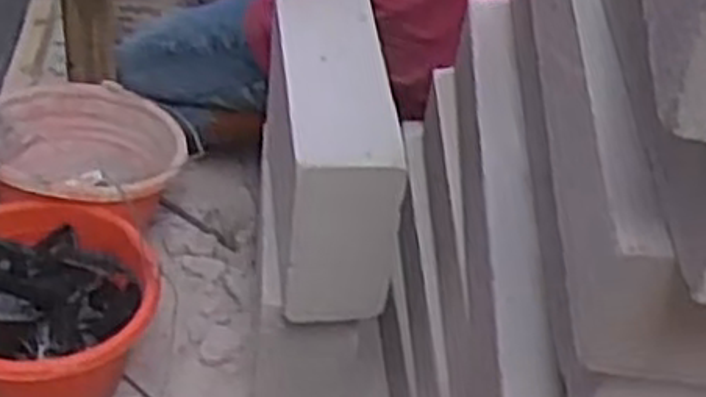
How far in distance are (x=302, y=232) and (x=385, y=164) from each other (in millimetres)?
105

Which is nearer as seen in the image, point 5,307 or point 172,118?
point 5,307

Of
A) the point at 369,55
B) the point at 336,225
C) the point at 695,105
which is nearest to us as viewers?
the point at 695,105

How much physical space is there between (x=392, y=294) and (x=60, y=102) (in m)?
0.518

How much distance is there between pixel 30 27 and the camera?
1687 millimetres

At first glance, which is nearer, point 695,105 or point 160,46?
point 695,105

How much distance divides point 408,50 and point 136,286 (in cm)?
40.5

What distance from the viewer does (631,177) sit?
0.665m

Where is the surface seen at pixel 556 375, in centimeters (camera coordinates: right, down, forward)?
(14.2, 12.4, 80.6)

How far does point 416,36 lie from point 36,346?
0.535m

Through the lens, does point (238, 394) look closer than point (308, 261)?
No

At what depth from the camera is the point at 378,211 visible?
102.9 cm

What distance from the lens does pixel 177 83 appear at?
1.448 metres

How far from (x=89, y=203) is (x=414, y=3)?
41.9 centimetres

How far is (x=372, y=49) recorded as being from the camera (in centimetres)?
115.2

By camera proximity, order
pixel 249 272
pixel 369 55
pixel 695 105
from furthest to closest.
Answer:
pixel 249 272 > pixel 369 55 > pixel 695 105

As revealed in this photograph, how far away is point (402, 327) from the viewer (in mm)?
1162

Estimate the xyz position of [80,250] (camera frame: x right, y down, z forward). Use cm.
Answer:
(-29.1, 5.6, 119.9)

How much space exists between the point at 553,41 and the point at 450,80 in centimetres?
34.9

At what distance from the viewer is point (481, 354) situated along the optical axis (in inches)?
50.75

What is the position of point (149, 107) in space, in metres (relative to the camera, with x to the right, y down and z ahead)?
(-0.251, -0.113, 1.385)

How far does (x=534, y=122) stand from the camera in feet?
4.140

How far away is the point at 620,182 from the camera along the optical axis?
661 mm
